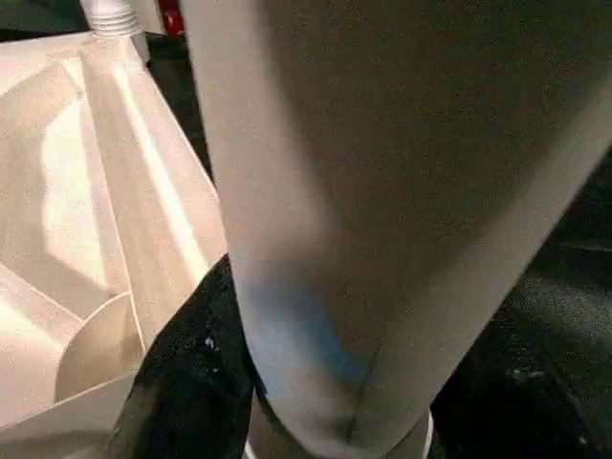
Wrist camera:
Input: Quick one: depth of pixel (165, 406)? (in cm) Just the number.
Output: 5.8
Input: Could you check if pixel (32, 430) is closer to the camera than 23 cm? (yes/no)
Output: Yes
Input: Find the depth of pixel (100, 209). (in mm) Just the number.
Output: 232
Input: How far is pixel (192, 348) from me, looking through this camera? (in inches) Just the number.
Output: 2.6
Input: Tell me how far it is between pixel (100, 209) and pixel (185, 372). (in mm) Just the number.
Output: 203
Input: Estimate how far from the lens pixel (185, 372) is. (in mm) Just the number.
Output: 63
